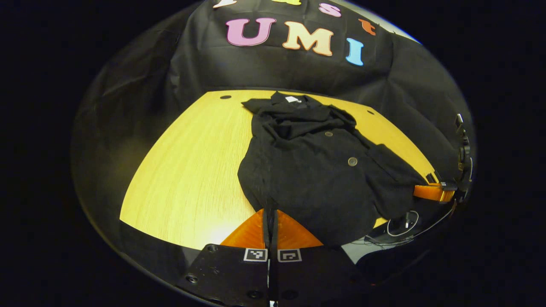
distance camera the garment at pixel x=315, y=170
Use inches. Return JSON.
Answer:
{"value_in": 9.3}
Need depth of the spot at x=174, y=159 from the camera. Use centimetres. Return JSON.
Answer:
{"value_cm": 24.2}
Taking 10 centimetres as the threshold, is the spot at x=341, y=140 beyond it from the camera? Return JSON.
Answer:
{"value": true}
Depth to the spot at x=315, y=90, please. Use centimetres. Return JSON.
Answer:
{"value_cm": 80.6}
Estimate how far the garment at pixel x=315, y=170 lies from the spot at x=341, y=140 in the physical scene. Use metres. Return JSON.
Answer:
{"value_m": 0.144}
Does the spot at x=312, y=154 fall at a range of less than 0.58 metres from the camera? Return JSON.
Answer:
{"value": true}
